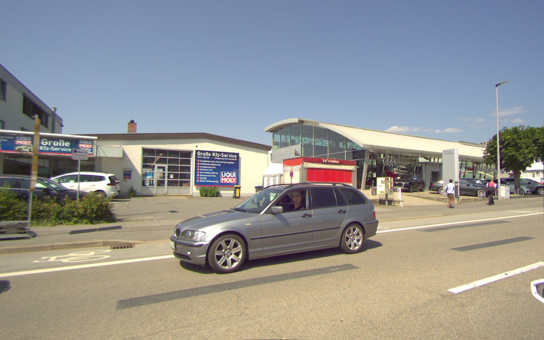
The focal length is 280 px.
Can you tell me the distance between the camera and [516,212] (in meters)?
13.9

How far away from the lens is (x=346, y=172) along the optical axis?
18.4 m

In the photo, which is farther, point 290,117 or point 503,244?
point 290,117

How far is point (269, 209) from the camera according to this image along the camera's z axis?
5046 mm

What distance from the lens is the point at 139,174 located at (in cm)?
2237

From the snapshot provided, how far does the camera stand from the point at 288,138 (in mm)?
41388

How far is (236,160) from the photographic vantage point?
25816mm

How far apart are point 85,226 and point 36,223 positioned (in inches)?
58.4

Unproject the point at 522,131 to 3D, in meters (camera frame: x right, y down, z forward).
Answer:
(22.52, -3.49, 25.25)

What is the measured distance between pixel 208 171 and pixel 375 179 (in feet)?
45.9

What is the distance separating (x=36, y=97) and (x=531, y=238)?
4488cm

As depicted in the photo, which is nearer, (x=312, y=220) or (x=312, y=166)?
(x=312, y=220)

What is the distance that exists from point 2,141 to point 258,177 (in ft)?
59.2

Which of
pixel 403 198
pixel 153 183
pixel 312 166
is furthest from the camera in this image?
pixel 153 183

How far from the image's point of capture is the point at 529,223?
968cm

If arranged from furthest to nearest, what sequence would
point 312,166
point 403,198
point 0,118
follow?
point 0,118
point 403,198
point 312,166

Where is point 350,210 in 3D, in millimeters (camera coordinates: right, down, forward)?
(1616, 770, 5901)

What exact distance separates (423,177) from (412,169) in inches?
56.6

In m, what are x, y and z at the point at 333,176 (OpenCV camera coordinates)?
(3.83, 0.30, 17.92)

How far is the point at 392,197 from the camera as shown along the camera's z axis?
17651mm

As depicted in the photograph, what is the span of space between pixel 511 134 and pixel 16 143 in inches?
1483

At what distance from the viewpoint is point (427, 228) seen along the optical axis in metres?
8.91

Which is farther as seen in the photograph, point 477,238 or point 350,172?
point 350,172
